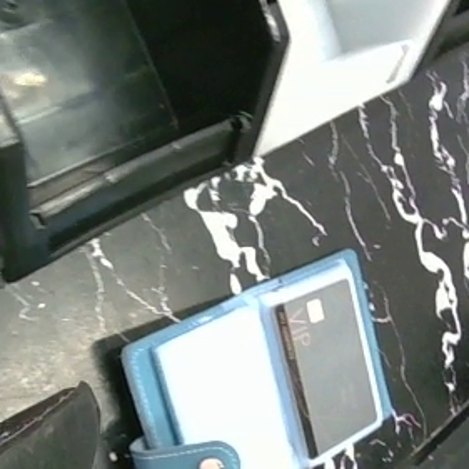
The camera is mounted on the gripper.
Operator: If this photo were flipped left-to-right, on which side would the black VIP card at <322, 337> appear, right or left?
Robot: Left
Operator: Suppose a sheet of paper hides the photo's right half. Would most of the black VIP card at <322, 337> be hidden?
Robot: Yes
